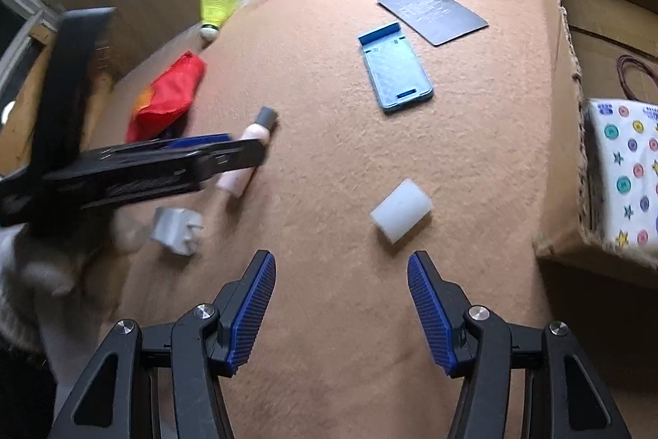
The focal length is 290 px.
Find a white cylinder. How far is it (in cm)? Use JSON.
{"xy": [401, 210], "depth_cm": 14.1}
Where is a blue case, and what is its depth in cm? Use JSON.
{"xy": [394, 71], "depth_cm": 18.4}
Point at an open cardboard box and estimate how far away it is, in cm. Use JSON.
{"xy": [565, 69], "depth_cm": 8.9}
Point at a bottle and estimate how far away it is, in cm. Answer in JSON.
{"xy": [235, 180], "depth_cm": 19.3}
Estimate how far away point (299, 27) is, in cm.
25.6
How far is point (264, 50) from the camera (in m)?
0.265
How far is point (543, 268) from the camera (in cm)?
11.0
